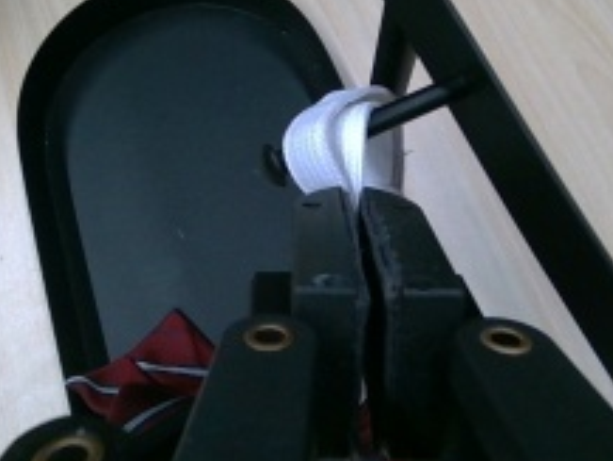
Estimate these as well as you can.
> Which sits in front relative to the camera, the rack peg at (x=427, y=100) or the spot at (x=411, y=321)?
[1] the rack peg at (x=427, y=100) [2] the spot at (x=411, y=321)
[2]
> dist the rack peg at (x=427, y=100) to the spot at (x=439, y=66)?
0.6 cm
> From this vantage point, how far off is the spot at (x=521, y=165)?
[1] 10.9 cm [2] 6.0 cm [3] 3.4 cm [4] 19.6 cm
[1]
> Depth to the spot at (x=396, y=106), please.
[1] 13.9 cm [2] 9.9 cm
[2]
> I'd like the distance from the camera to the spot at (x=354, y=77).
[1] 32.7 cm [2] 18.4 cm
[1]
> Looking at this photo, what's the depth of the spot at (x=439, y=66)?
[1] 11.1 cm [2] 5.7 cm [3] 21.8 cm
[1]
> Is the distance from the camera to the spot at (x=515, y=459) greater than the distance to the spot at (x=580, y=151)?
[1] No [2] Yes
[1]
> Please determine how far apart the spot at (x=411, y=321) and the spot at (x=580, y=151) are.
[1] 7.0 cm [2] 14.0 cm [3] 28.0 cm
[3]
